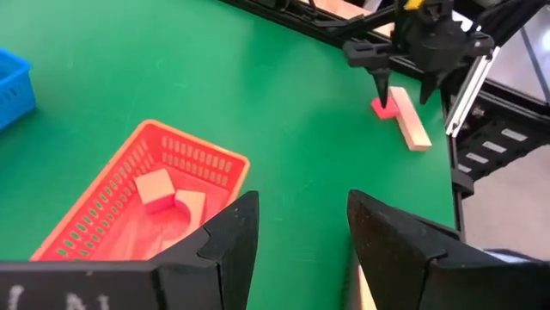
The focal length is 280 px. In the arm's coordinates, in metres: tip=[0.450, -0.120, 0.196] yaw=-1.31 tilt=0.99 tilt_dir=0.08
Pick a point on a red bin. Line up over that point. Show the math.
Red bin: pixel (129, 207)
Spot straight below the gripper: (234, 292)
Gap right in the image ≈ -0.112 m
Gap up in the image ≈ 0.072 m
Image right, in the arm's axes = (cos(yaw), sin(yaw)) = (cos(-1.31), sin(-1.31)) = (0.258, -0.966)
Image up, in the arm's axes = (-sin(yaw), cos(yaw)) = (0.966, 0.258)
Move = gap right * image right + gap up * image up = -0.112 * (0.258, -0.966) + 0.072 * (0.966, 0.258) = (0.041, 0.127) m
Goal = tip + move = (0.450, -0.120) + (0.041, 0.127) = (0.491, 0.007) m
Distance to move = sqrt(0.041^2 + 0.127^2) = 0.133 m
Lined up before the move (within 0.02 m)? 0.133 >= 0.02, so no
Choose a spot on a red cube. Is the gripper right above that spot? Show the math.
Red cube: pixel (387, 113)
Spot straight below the gripper: (234, 292)
Gap right in the image ≈ 0.210 m
Gap up in the image ≈ 0.258 m
Image right, in the arm's axes = (cos(yaw), sin(yaw)) = (cos(-1.31), sin(-1.31)) = (0.258, -0.966)
Image up, in the arm's axes = (-sin(yaw), cos(yaw)) = (0.966, 0.258)
Move = gap right * image right + gap up * image up = 0.210 * (0.258, -0.966) + 0.258 * (0.966, 0.258) = (0.303, -0.136) m
Goal = tip + move = (0.450, -0.120) + (0.303, -0.136) = (0.753, -0.256) m
Distance to move = sqrt(0.303^2 + (-0.136)^2) = 0.332 m
Lined up (within 0.02 m)? 0.332 >= 0.02, so no
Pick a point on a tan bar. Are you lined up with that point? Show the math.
Tan bar: pixel (411, 127)
Spot straight below the gripper: (234, 292)
Gap right in the image ≈ 0.236 m
Gap up in the image ≈ 0.226 m
Image right, in the arm's axes = (cos(yaw), sin(yaw)) = (cos(-1.31), sin(-1.31)) = (0.258, -0.966)
Image up, in the arm's axes = (-sin(yaw), cos(yaw)) = (0.966, 0.258)
Move = gap right * image right + gap up * image up = 0.236 * (0.258, -0.966) + 0.226 * (0.966, 0.258) = (0.279, -0.170) m
Goal = tip + move = (0.450, -0.120) + (0.279, -0.170) = (0.729, -0.290) m
Distance to move = sqrt(0.279^2 + (-0.170)^2) = 0.327 m
Lined up (within 0.02 m)? 0.327 >= 0.02, so no
